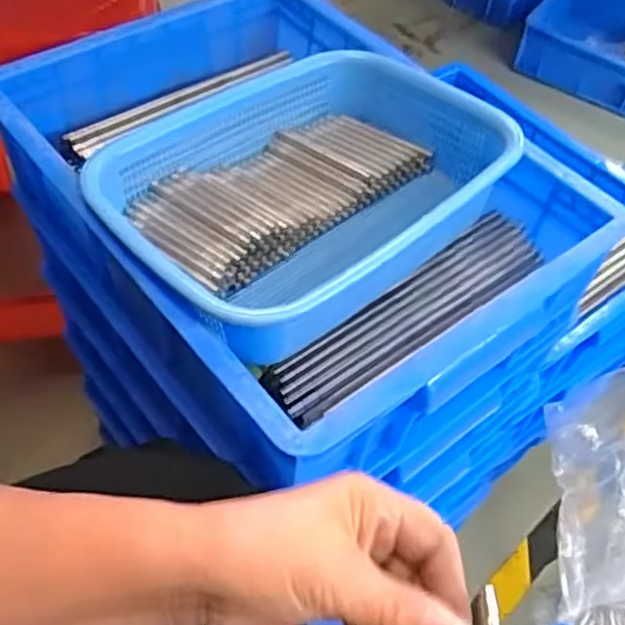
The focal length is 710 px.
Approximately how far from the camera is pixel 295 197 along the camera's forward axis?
1.795 ft

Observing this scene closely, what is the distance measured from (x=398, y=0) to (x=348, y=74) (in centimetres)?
124.5

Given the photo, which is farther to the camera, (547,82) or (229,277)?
(547,82)

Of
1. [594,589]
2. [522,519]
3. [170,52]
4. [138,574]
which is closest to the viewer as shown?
[138,574]

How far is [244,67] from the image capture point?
2.197 ft

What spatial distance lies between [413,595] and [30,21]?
2.110 ft

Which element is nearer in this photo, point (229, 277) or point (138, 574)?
point (138, 574)

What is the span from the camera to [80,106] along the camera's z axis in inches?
23.29

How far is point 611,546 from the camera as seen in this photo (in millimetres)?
829

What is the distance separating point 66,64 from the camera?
56.7cm

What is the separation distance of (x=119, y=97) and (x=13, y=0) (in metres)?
0.207

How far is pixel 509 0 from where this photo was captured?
159.1 centimetres

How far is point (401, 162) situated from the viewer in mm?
580

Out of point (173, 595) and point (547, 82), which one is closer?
point (173, 595)

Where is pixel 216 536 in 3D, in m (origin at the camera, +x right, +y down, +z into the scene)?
(-0.040, 0.094, 0.298)

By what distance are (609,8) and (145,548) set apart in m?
1.682

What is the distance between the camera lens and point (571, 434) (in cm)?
82.9

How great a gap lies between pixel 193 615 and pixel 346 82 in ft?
1.449

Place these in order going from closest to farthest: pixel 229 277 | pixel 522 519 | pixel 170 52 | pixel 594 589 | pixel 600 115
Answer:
1. pixel 229 277
2. pixel 170 52
3. pixel 594 589
4. pixel 522 519
5. pixel 600 115

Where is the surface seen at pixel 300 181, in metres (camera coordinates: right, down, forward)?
(-0.010, -0.103, 0.563)

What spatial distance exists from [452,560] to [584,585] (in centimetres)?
56.8

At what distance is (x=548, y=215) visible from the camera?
1.751ft

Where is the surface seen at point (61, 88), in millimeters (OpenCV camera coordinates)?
(-203, -181, 574)
